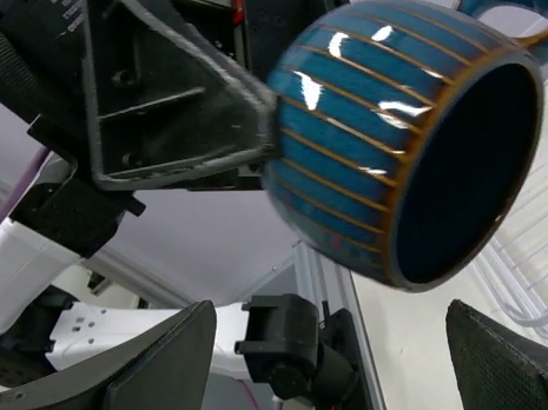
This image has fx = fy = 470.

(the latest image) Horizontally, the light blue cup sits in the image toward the right.
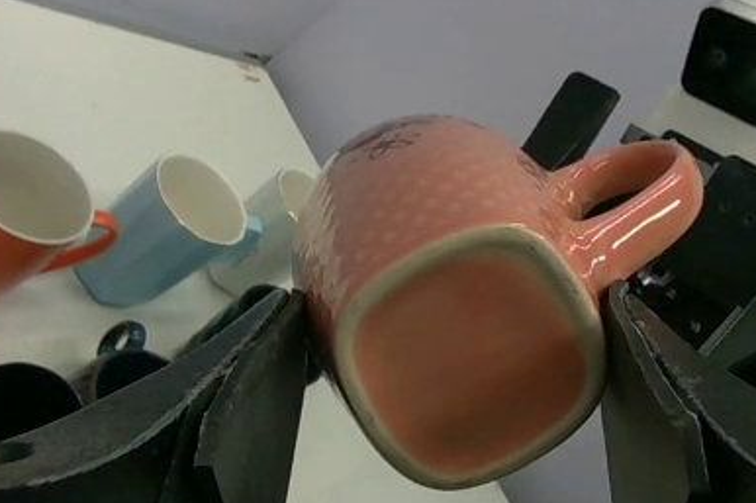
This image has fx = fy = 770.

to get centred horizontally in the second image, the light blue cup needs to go right.
